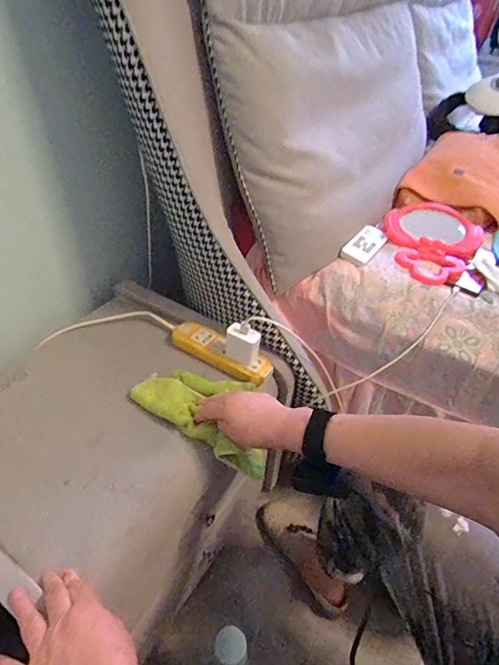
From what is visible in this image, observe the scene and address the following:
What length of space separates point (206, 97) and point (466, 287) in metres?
0.544

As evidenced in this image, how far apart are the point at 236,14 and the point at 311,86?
207 millimetres

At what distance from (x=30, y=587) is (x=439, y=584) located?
445 millimetres

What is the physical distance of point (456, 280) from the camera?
75.5 cm

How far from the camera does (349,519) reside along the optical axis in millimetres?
560

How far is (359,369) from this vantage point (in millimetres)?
794

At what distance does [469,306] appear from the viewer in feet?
2.382

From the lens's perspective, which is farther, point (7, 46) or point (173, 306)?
point (173, 306)

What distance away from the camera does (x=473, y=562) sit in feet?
1.539

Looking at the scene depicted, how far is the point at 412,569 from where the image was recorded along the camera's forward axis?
48.4cm

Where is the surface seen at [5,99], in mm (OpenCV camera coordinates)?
(-343, -328, 585)

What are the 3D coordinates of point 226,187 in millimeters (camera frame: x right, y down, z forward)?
(-40, -248, 712)

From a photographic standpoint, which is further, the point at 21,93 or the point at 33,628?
the point at 21,93

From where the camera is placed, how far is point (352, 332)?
0.763 m

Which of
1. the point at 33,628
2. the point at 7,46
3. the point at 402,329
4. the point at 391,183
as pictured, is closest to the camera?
the point at 33,628

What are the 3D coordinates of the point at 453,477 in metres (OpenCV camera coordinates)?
(0.186, 0.132, 0.379)

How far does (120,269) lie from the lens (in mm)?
797

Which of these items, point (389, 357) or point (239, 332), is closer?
point (239, 332)

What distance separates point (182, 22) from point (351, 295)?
48.9 centimetres

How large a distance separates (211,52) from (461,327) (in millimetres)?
578

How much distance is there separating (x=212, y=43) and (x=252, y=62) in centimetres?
6.3

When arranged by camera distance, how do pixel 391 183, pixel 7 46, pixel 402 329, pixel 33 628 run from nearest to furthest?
pixel 33 628, pixel 7 46, pixel 402 329, pixel 391 183

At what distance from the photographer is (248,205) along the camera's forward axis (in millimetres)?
701
